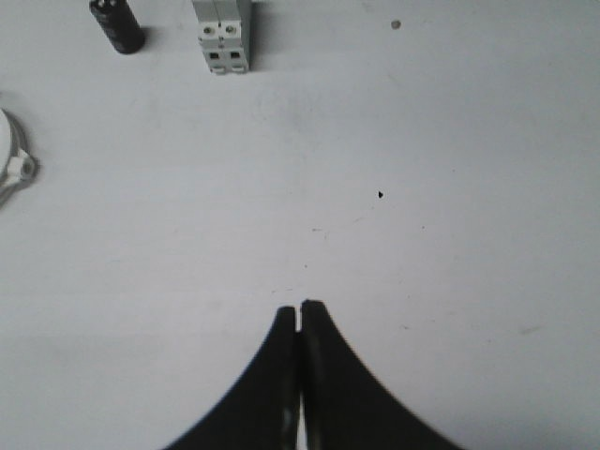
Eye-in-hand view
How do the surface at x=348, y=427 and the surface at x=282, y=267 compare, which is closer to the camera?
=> The surface at x=348, y=427
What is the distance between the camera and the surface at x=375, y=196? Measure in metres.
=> 0.359 m
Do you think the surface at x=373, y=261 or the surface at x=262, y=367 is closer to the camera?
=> The surface at x=262, y=367
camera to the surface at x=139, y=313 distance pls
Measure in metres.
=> 0.337 m
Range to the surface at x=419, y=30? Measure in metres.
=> 0.419 m
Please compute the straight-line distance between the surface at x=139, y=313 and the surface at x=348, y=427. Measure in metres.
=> 0.300 m
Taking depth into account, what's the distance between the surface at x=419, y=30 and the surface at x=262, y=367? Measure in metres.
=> 0.404 m
